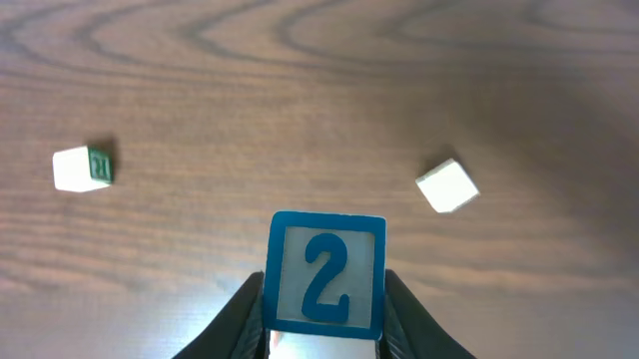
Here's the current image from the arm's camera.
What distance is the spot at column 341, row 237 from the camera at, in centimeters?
8.1 centimeters
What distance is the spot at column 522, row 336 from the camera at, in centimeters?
26.8 centimeters
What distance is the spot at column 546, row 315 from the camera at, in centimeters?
26.9 centimeters
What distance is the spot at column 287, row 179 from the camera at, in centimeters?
29.6 centimeters
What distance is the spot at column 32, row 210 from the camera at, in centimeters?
30.2 centimeters
